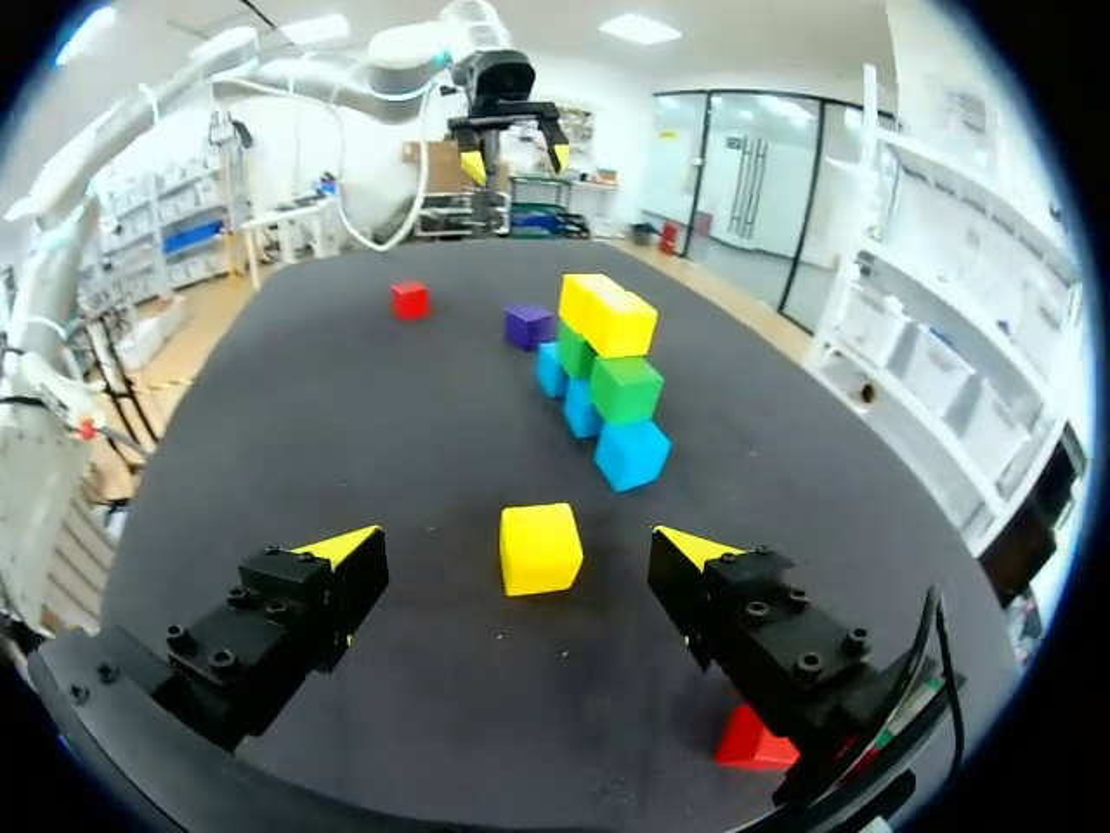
With +z pointing forward from the camera, does the yellow cube at (541, 547) have the greater z coordinate compared with the small purple cube at (529, 325)?
Answer:
no
If detections are sorted by top-left-origin y in descending order, which comes first, the small purple cube at (529, 325) or the yellow cube at (541, 547)?
Answer:
the yellow cube
Compared with the green cube at (626, 386), does the yellow cube at (541, 547) have more room between it and the photo's bottom edge?
Answer:
no
